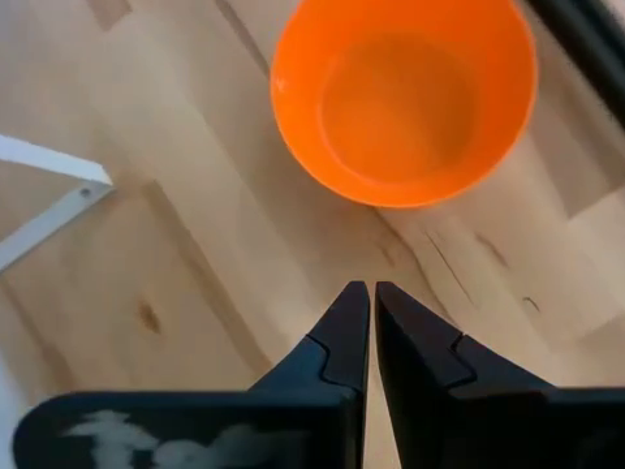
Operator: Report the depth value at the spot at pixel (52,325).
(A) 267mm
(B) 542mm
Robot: A
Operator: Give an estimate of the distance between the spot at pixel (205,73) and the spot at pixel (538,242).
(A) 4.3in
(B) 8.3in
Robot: B
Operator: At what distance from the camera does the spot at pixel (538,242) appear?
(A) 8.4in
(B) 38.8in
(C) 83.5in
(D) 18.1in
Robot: A
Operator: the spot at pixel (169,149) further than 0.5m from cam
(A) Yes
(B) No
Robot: B
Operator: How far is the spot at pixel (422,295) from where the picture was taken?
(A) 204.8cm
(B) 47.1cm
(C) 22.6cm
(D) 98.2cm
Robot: C
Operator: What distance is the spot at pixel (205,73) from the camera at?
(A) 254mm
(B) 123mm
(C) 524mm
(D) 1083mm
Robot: A
